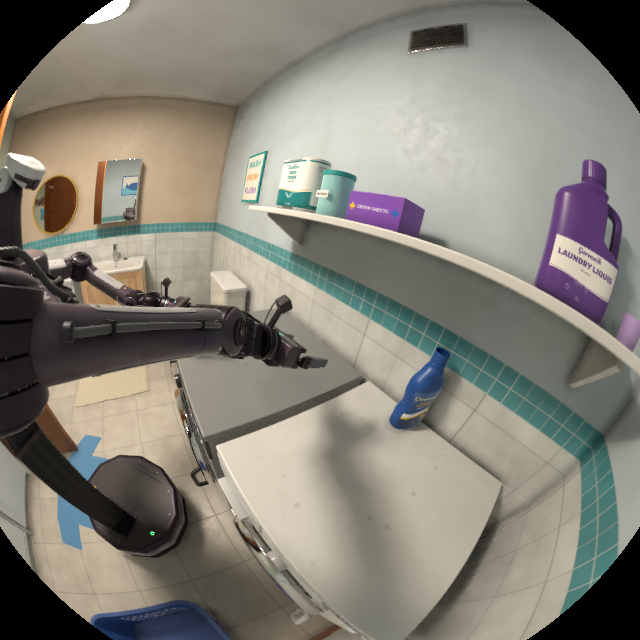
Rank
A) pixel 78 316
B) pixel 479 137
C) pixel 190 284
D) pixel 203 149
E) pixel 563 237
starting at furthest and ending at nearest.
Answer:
pixel 190 284, pixel 203 149, pixel 479 137, pixel 563 237, pixel 78 316

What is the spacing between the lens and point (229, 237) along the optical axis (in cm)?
175.8

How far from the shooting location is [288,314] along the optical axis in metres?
1.169

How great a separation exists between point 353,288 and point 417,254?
0.898 ft

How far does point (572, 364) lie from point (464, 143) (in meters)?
0.621

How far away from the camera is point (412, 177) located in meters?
0.552

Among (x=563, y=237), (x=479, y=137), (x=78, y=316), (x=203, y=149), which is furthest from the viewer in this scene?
(x=203, y=149)

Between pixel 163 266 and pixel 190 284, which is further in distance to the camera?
pixel 190 284

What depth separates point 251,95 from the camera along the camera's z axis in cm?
127.1

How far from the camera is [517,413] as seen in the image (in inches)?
15.98

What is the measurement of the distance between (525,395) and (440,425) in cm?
28.4

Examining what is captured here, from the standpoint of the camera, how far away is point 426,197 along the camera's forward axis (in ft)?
1.762

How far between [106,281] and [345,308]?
0.890 metres

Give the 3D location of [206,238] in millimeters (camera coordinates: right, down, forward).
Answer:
(-1170, -840, 2067)

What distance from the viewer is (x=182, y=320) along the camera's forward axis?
7.84 inches

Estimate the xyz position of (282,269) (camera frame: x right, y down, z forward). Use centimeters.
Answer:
(-19.4, -26.1, 115.7)

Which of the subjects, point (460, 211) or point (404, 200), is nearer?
point (404, 200)

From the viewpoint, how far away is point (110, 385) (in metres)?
1.264

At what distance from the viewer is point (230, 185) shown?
1.678 metres

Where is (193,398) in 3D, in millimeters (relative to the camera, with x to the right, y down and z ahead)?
(-353, 219, 548)

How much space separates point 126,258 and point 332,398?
2156 millimetres

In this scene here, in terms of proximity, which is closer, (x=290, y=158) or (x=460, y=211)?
(x=460, y=211)

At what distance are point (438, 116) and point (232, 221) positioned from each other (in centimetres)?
166.4
